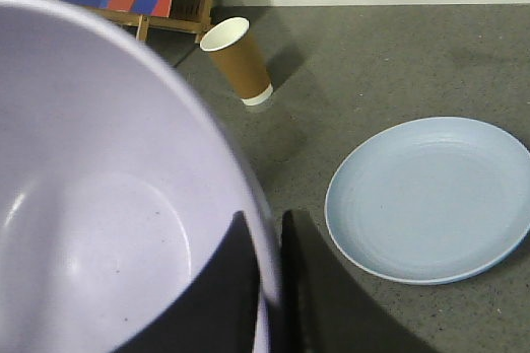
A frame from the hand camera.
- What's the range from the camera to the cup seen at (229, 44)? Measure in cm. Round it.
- Roughly 77 centimetres.
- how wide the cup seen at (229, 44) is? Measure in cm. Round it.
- Roughly 7 centimetres.
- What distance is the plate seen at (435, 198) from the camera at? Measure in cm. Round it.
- Roughly 55 centimetres.
